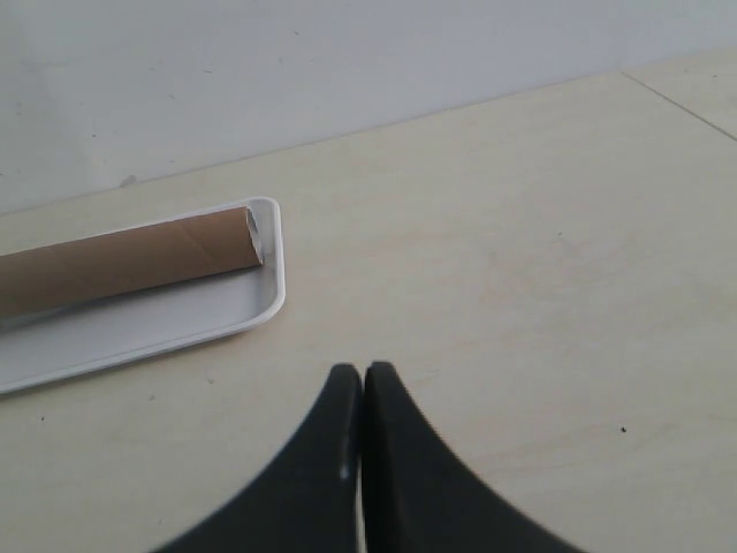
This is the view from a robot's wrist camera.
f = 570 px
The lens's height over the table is 273 millimeters.
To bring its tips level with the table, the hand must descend 180 millimeters.
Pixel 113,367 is 0 millimeters above the table.
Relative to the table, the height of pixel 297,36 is 128 millimeters.
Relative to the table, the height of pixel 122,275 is 40 millimeters.
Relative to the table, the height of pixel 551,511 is 0 millimeters.
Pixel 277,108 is 54 millimeters above the table.
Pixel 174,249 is 50 millimeters above the table.
